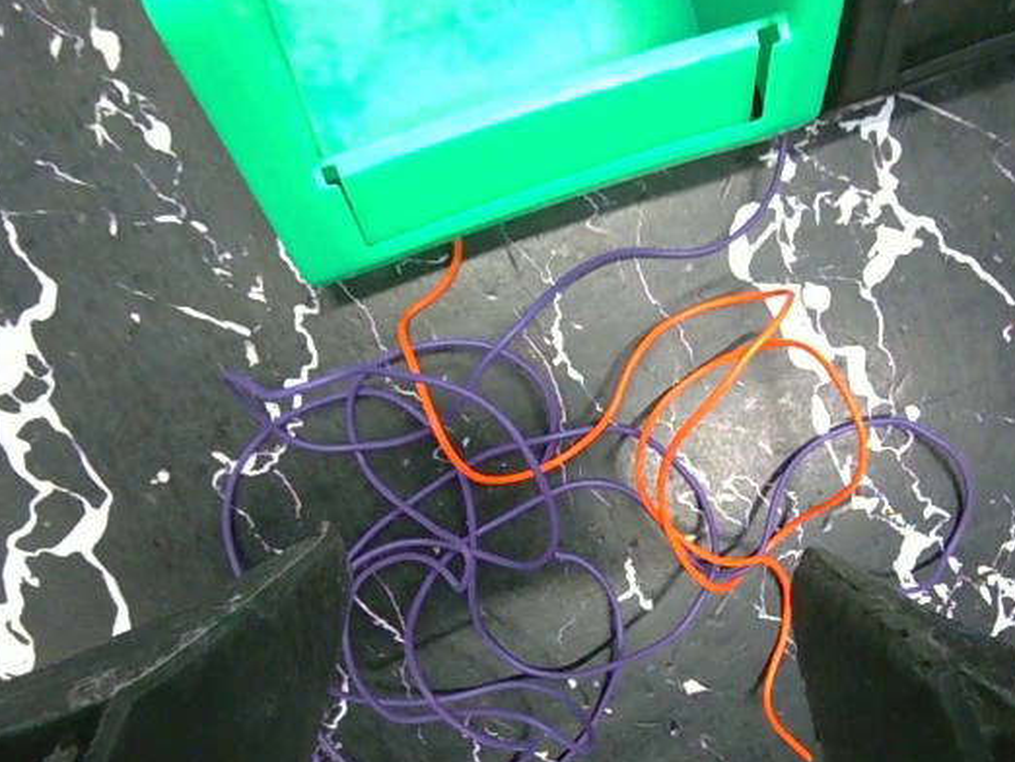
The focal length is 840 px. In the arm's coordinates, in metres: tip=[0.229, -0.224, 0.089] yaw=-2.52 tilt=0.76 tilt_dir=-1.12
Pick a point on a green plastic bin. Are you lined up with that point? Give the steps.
Green plastic bin: at (473, 69)
Spot straight below the gripper: (526, 487)
Error right in the image ≈ -0.012 m
Error up in the image ≈ 0.102 m
Image right, in the arm's axes = (cos(yaw), sin(yaw)) = (cos(-2.52), sin(-2.52)) = (-0.813, -0.582)
Image up, in the arm's axes = (-sin(yaw), cos(yaw)) = (0.582, -0.813)
Move = error right × image right + error up × image up = -0.012 × (-0.813, -0.582) + 0.102 × (0.582, -0.813) = (0.069, -0.076) m
Goal = tip + move = (0.229, -0.224) + (0.069, -0.076) = (0.298, -0.300) m
Length of the move = √(0.069² + (-0.076)²) = 0.103 m
Lined up (within 0.02 m)? 0.103 ≥ 0.02, so no
